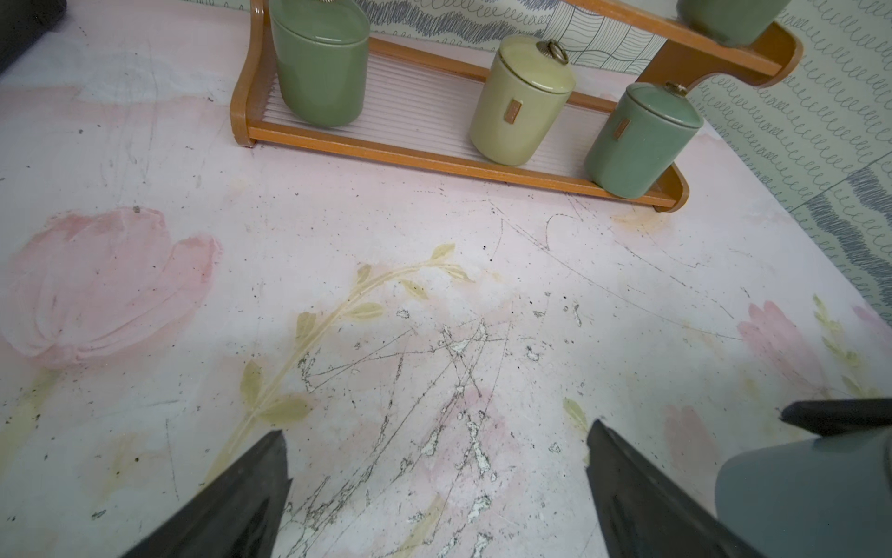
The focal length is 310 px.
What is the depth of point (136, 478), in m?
0.16
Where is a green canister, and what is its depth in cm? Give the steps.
Pixel: (652, 124)
Endpoints: (612, 113), (672, 162)
Apparent span = sqrt((672 - 612)**2 + (162 - 113)**2) = 77 px
True span ~ 7.6 cm
Depth = focal length * true span / apparent span = 310 * 7.6 / 77 = 30.6 cm
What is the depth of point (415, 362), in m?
0.23
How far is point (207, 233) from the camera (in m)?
0.23
